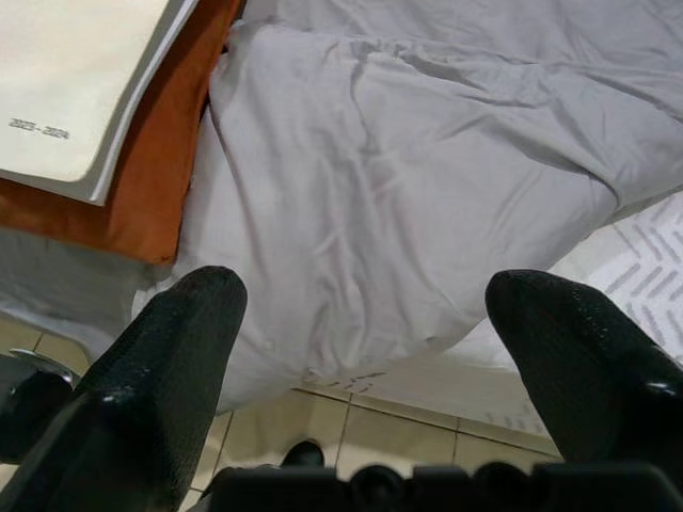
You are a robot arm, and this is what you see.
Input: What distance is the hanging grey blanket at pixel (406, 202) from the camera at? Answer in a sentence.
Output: The distance between the camera and the hanging grey blanket at pixel (406, 202) comes out to 32.2 centimeters.
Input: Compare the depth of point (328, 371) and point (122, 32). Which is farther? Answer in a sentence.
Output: Looking at point (328, 371) and point (122, 32), the one further back is point (328, 371).
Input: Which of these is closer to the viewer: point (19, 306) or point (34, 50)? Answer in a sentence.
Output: Comparing point (19, 306) and point (34, 50), the smaller distance from the camera belongs to point (34, 50).
